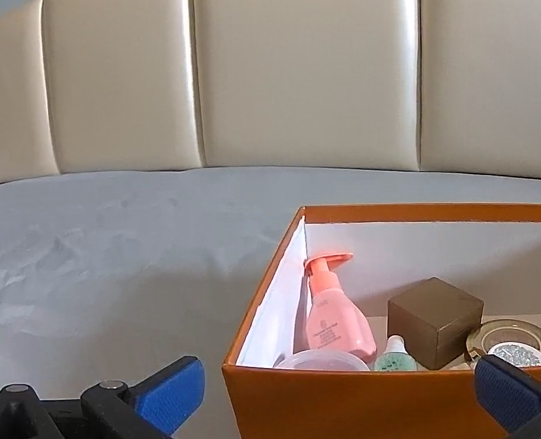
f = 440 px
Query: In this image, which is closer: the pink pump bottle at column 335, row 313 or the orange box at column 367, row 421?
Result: the orange box
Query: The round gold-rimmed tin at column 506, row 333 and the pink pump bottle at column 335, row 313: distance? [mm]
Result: 140 millimetres
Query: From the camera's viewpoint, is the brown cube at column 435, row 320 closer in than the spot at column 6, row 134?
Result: yep
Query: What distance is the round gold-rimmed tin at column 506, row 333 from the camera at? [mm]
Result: 300 millimetres
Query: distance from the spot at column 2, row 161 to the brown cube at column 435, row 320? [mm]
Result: 1326 millimetres
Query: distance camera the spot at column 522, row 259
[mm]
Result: 340 millimetres
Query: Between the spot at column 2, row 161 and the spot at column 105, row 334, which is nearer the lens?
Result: the spot at column 105, row 334
